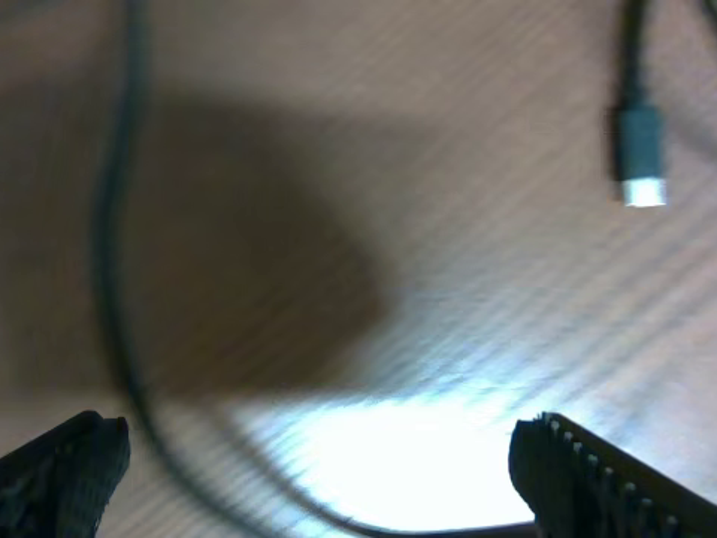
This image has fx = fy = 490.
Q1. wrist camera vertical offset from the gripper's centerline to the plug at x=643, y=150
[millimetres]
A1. up 42 millimeters

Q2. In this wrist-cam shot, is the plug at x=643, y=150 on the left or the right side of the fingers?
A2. right

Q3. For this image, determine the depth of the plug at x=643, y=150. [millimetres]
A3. 138 millimeters

